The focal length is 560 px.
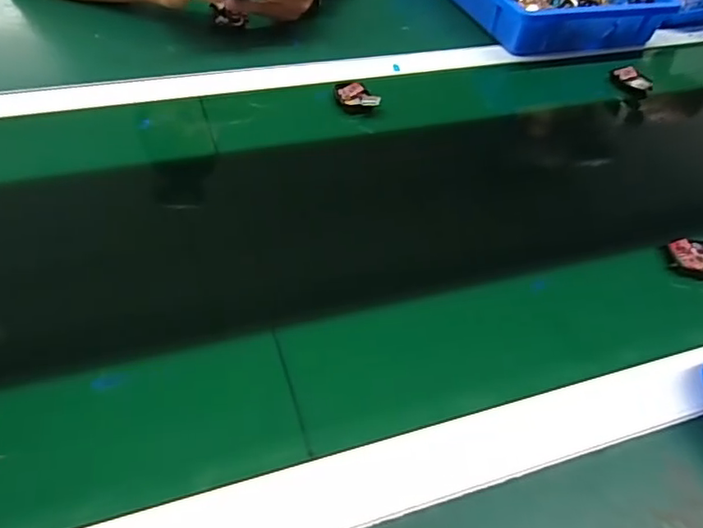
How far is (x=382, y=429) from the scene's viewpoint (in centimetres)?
37.5

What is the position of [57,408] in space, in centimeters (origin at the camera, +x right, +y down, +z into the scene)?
(-18.6, 9.0, 34.6)

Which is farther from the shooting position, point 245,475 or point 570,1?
point 570,1

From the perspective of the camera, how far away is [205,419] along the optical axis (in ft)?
1.205

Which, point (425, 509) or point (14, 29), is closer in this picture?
point (425, 509)

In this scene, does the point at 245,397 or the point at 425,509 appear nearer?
the point at 425,509

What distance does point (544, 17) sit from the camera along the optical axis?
671mm

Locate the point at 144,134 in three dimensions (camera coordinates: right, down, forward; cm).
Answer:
(-21.2, -13.3, 54.0)

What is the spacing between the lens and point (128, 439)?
0.350 meters

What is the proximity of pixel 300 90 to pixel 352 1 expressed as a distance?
0.232 metres

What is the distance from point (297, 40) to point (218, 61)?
10.8 centimetres

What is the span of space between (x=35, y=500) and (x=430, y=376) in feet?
0.883

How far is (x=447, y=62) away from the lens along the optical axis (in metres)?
0.663

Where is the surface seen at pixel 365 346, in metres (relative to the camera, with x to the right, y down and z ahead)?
(0.008, 0.062, 0.443)

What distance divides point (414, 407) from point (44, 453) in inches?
9.21

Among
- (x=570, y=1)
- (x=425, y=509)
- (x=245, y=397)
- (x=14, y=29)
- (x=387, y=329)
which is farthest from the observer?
(x=570, y=1)

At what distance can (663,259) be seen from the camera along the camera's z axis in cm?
51.1

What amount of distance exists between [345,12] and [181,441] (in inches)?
23.16

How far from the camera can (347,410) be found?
15.10 inches

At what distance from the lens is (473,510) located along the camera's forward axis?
34.5 centimetres

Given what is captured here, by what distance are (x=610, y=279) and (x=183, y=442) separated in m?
0.359

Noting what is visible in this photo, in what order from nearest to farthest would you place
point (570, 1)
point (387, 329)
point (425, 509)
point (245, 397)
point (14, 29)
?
point (425, 509), point (245, 397), point (387, 329), point (14, 29), point (570, 1)

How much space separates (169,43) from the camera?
65.0cm
